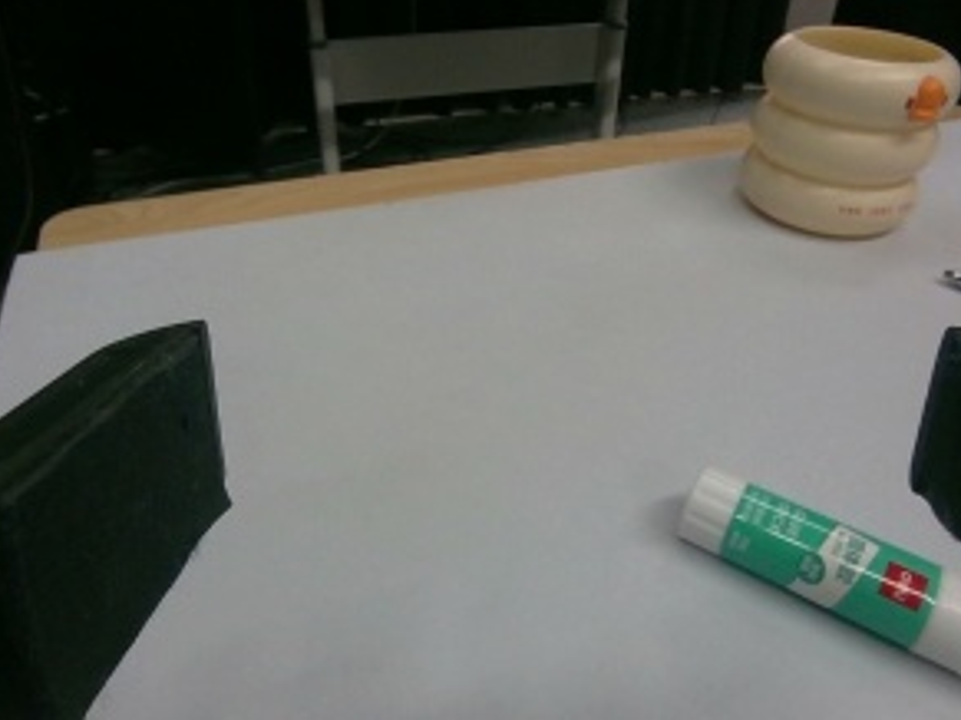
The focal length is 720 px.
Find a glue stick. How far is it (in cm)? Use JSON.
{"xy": [932, 612], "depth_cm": 19.6}
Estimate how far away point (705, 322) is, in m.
0.34
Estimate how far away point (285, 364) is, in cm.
30.7
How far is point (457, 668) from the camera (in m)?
0.20
